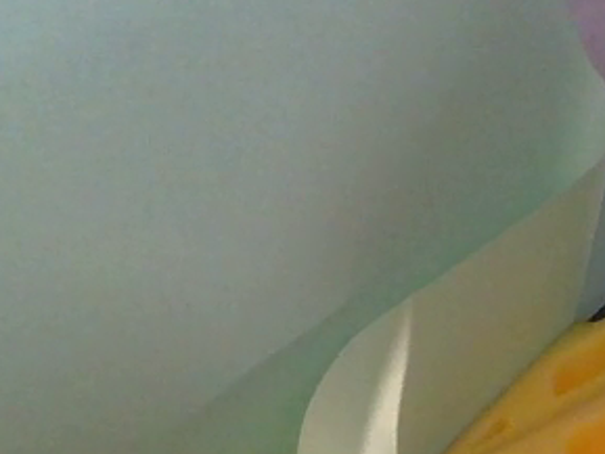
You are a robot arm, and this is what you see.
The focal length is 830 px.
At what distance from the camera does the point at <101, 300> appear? The point at <101, 300> sits about 0.084 meters away.
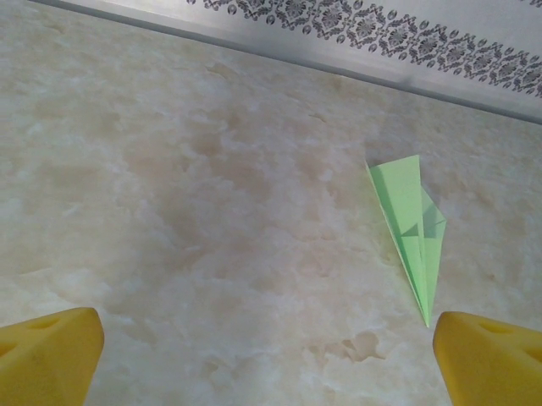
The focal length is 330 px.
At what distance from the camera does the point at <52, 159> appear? The point at <52, 159> sits about 0.331 meters away.
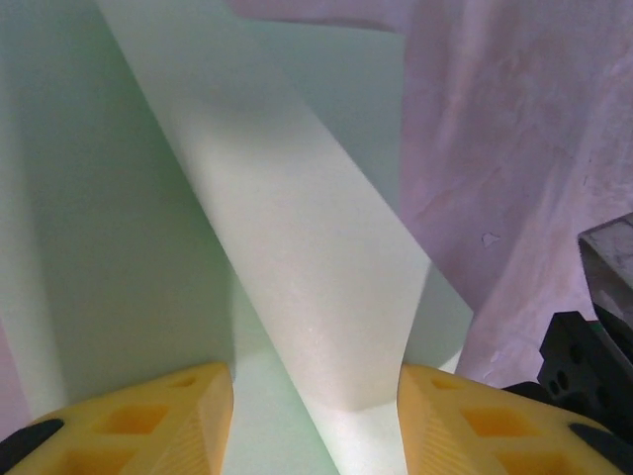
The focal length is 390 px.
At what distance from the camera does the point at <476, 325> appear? The point at <476, 325> sits about 0.177 meters away.
